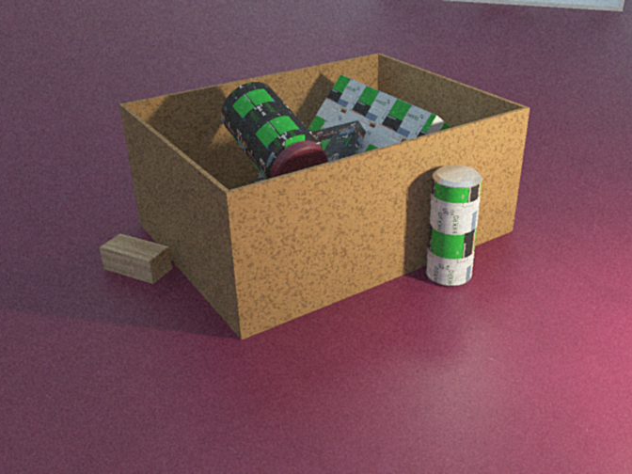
### How far into the scene is the jar at <270, 132>, counting from the camera?
(a) 8 inches
(b) 30 inches
(c) 15 inches
(d) 58 inches
b

### In this picture, how far from the camera is the block at <135, 258>?
(a) 31 inches
(b) 18 inches
(c) 10 inches
(d) 55 inches
a

### Please tell me the depth of pixel <342, 145> as seen from the camera.
(a) 33 inches
(b) 59 inches
a

### depth of the can at <452, 224>
(a) 29 inches
(b) 18 inches
(c) 46 inches
a

### Which has the larger distance to the camera, pixel <344, 22> or pixel <624, 127>?
(a) pixel <344, 22>
(b) pixel <624, 127>
a

### Does pixel <235, 176> fall at a range of less than 24 inches from the camera?
(a) Yes
(b) No
b

### Camera distance of pixel <470, 213>?
(a) 29 inches
(b) 8 inches
(c) 15 inches
a

